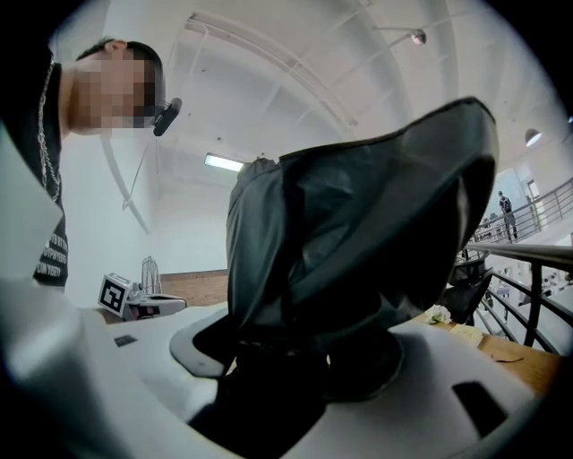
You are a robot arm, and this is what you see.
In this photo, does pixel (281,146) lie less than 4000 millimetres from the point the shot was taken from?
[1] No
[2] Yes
2
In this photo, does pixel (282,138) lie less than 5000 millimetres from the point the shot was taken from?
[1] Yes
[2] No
1
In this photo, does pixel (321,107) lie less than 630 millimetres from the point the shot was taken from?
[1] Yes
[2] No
2
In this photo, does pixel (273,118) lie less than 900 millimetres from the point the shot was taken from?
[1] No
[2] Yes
1
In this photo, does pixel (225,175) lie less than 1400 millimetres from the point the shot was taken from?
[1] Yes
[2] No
2
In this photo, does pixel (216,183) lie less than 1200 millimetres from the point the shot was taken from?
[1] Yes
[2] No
2
